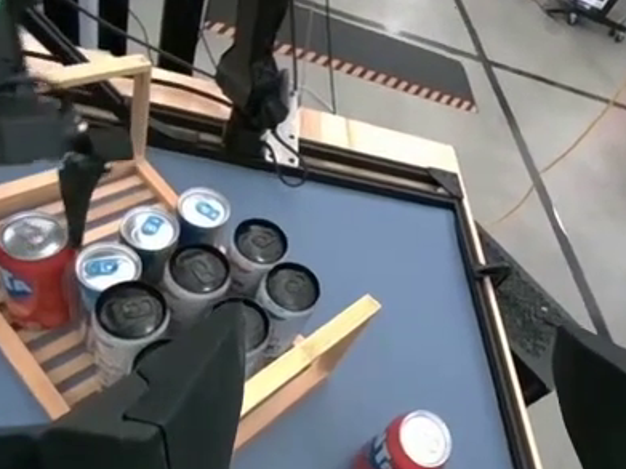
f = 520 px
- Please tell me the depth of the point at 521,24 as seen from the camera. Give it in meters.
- 4.027 meters
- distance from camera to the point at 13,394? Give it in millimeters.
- 514 millimeters
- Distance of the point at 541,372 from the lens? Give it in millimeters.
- 1083 millimeters
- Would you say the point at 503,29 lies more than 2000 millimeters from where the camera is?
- yes
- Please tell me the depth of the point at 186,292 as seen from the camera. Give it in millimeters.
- 464 millimeters
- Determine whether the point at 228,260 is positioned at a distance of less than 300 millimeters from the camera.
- no
